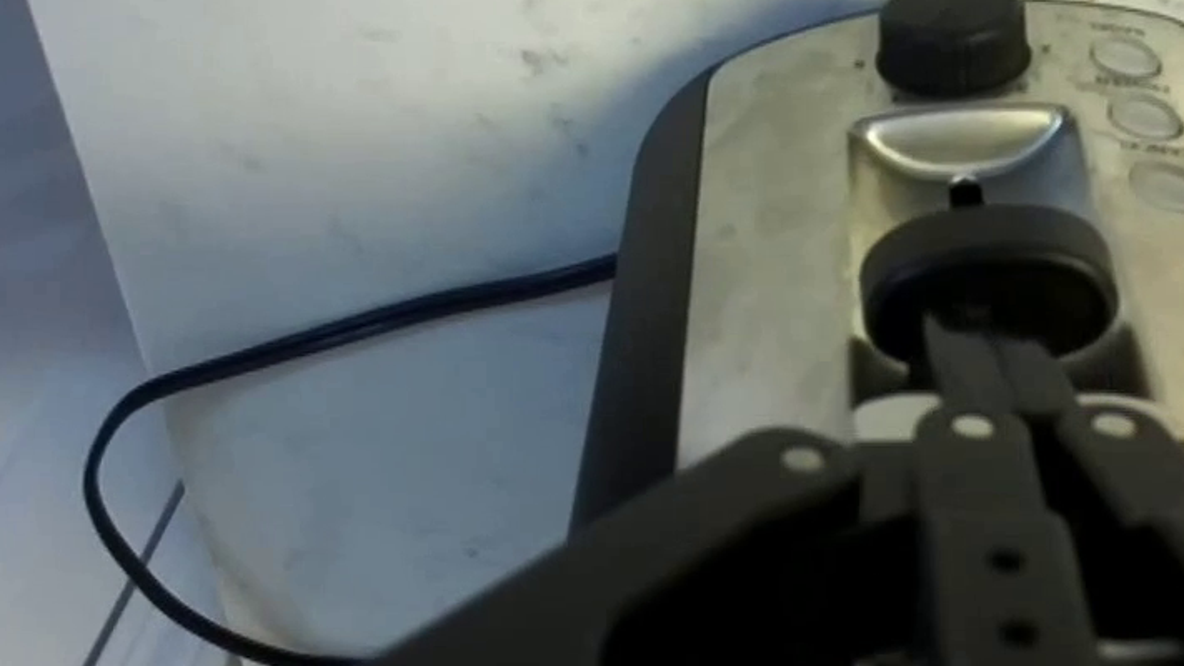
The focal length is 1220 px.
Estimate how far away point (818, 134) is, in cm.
22.0
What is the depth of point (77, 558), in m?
0.570
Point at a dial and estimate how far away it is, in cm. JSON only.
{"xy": [953, 35], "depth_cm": 21.4}
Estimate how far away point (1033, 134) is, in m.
0.212
